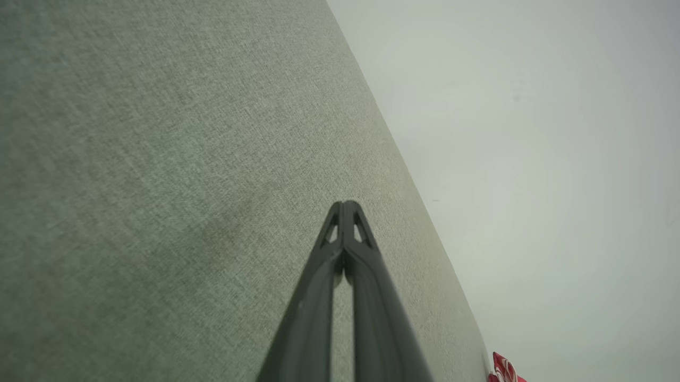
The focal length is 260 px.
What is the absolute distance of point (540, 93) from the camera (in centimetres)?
40.0
